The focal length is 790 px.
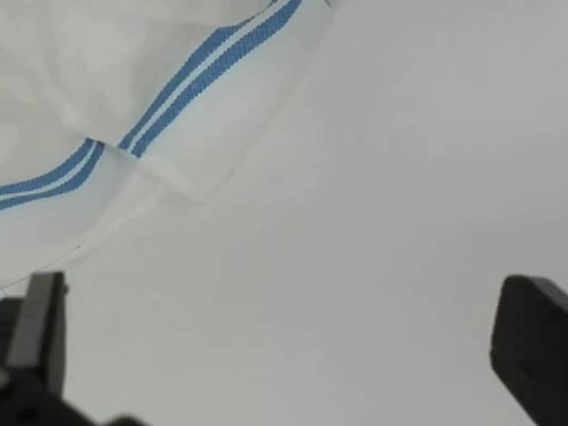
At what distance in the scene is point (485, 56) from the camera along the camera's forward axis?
48.3 centimetres

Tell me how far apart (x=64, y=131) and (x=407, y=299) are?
265 mm

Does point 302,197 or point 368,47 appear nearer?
point 368,47

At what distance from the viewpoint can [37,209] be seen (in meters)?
0.457

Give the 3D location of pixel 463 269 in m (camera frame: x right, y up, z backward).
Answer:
(0.117, -0.038, -0.561)

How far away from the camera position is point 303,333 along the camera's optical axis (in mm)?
560

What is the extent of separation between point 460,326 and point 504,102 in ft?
0.557

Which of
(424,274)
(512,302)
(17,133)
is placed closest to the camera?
(512,302)

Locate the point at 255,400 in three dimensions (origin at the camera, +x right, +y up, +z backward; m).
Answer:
(-0.022, -0.138, -0.583)

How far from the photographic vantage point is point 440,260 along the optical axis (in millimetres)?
553

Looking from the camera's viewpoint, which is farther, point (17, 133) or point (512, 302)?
point (17, 133)

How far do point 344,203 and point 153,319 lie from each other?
5.76 inches

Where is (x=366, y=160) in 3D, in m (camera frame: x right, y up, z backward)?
(0.048, 0.032, -0.499)

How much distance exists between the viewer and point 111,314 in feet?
1.678

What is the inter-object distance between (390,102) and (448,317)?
0.579 feet

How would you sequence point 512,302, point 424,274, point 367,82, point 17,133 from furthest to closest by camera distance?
point 424,274 → point 367,82 → point 17,133 → point 512,302

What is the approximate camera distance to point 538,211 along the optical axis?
551 millimetres

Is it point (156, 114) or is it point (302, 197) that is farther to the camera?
point (302, 197)

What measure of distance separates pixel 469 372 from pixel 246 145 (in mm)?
265

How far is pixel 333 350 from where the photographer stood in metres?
0.575

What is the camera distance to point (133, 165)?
0.460 metres

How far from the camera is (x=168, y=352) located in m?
0.541

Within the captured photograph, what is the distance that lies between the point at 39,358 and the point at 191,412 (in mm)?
473
